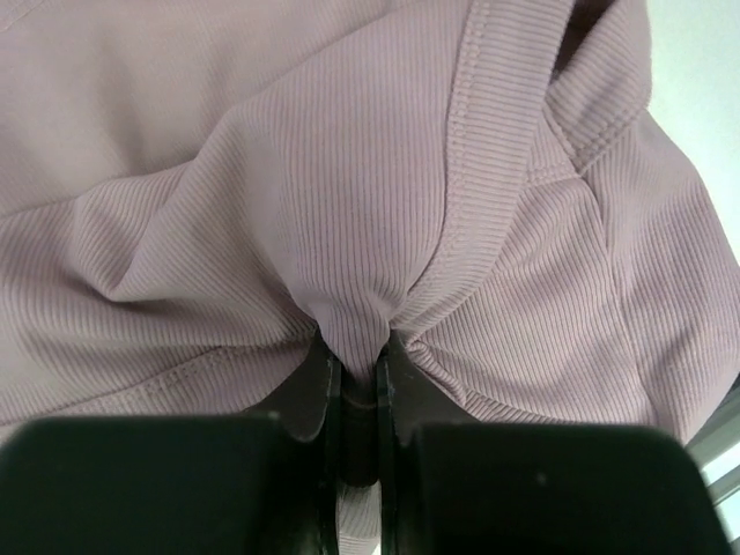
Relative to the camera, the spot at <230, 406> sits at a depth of 128mm.
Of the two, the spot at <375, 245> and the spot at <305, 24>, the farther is the spot at <305, 24>.
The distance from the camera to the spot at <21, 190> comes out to 141mm.
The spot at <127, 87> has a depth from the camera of 142mm.
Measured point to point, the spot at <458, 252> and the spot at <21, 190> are 137mm apart.
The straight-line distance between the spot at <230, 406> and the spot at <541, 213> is 106mm.
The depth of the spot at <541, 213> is 132mm.
